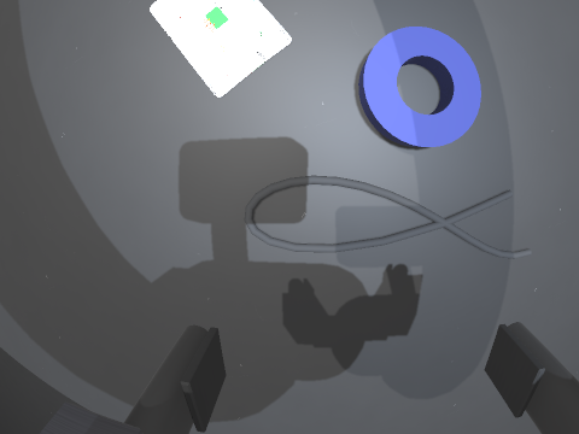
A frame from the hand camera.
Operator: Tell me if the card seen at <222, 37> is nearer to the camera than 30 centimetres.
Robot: yes
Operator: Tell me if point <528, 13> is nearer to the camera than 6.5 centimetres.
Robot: no
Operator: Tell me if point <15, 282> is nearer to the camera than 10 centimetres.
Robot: no
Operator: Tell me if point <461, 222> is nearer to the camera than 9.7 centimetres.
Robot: no
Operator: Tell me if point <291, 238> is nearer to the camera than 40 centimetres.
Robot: yes
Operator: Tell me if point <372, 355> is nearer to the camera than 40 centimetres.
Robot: yes
